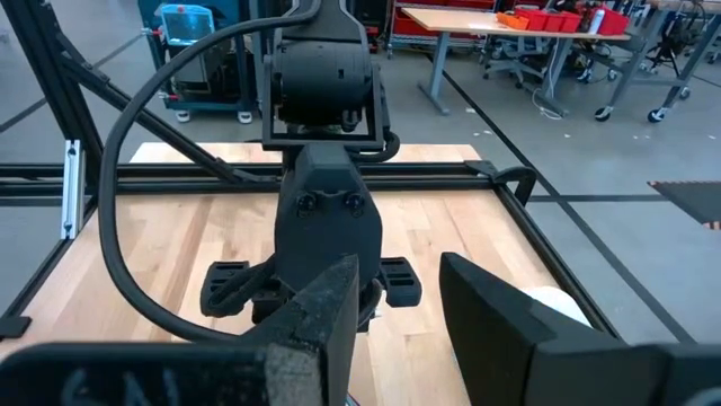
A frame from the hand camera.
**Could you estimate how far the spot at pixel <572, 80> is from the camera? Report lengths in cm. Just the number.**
405.2

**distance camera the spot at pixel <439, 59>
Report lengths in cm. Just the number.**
308.8

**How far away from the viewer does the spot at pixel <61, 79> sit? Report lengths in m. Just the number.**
0.502

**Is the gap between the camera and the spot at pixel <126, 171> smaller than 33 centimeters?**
no

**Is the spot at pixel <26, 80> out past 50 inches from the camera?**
yes

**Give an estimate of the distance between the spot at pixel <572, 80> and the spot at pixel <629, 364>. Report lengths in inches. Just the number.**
190.8

